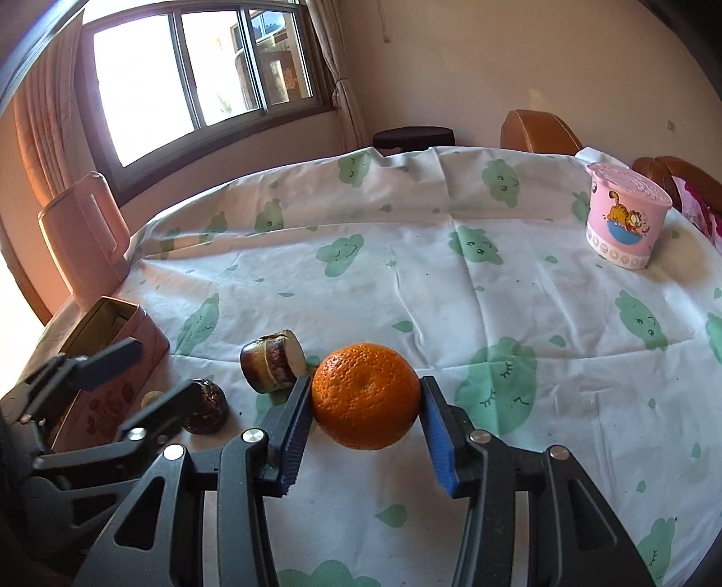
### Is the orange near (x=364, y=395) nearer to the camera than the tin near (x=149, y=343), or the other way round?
orange

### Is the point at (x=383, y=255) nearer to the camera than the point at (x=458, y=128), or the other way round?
point at (x=383, y=255)

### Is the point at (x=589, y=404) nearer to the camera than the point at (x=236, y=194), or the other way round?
point at (x=589, y=404)

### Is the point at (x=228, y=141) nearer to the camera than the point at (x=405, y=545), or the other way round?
point at (x=405, y=545)

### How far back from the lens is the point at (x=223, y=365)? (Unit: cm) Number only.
18.1

